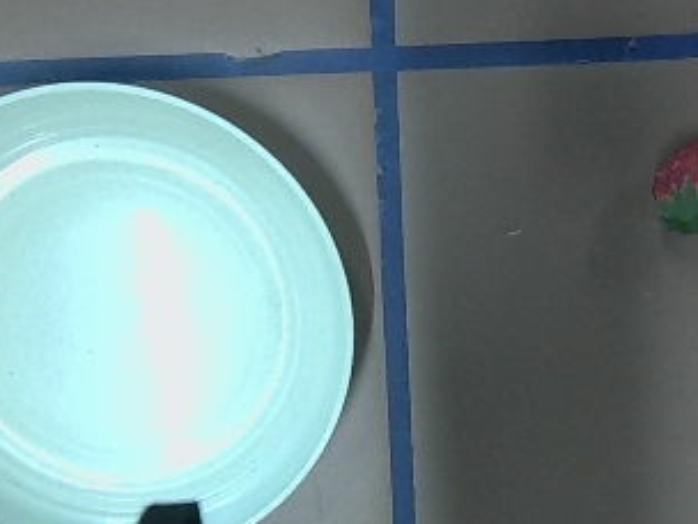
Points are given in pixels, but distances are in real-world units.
<question>Based on this photo, what's the distance between pixel (180,185) and pixel (343,24)?</question>
<answer>9.2cm</answer>
<question>Report the point-to-point distance between pixel (297,433) and pixel (428,19).</question>
<answer>17.8cm</answer>
<question>Camera-to-pixel (297,433) range?</question>
<answer>45.2cm</answer>
<question>What is the distance between the camera and pixel (35,522)?</question>
<answer>46.3cm</answer>
<question>Report the point-to-point distance between pixel (632,249) and pixel (35,522).</question>
<answer>27.5cm</answer>
<question>How far into the scene is pixel (343,24), counting from the camera?</question>
<answer>42.9cm</answer>
<question>Is pixel (269,258) more distant from the camera than 20cm?</question>
<answer>yes</answer>
<question>Guess how far pixel (180,185) is from the lens.</question>
<answer>44.1cm</answer>
